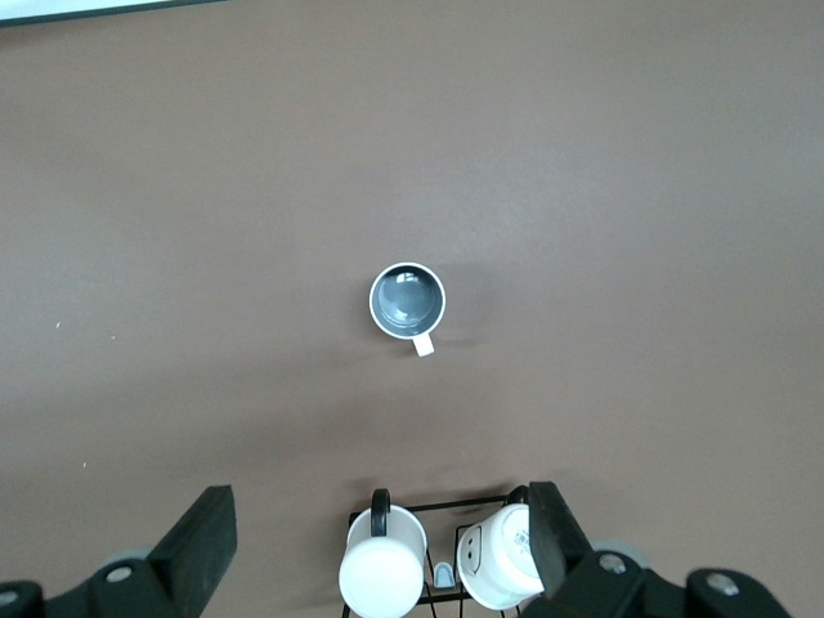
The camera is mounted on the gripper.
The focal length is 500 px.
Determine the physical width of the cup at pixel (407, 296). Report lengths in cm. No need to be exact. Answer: Roughly 9cm.
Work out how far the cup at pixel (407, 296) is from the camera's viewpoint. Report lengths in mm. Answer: Roughly 621mm.
